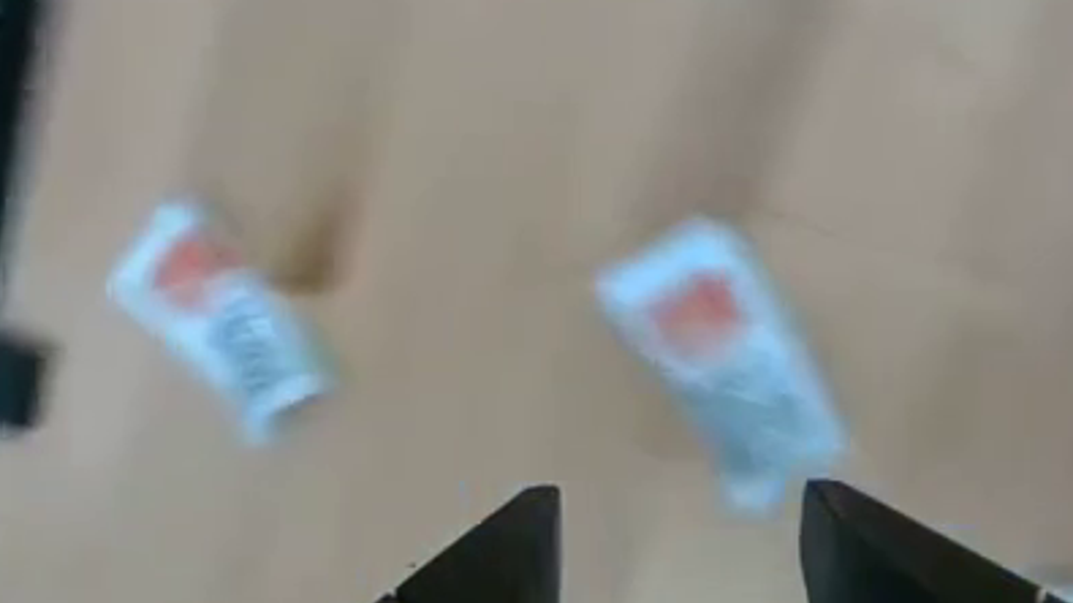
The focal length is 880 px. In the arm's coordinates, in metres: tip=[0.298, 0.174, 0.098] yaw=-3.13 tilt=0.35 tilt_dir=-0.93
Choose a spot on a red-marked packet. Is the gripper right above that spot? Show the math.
Red-marked packet: at (723, 362)
Going straight down, the gripper lands at: (726, 412)
Error right in the picture: about 0.000 m
Error up in the picture: about 0.012 m
Picture right, in the arm's axes = (cos(yaw), sin(yaw)) = (cos(-3.13), sin(-3.13)) = (-1.000, -0.012)
Picture up, in the arm's axes = (-sin(yaw), cos(yaw)) = (0.012, -1.000)
Move = error right * picture right + error up * picture up = 0.000 * (-1.000, -0.012) + 0.012 * (0.012, -1.000) = (0.000, -0.012) m
Goal = tip + move = (0.298, 0.174) + (0.000, -0.012) = (0.298, 0.162) m
Distance to move = sqrt(0.000^2 + (-0.012)^2) = 0.012 m
Lined up (within 0.02 m)? 0.012 < 0.02, so yes
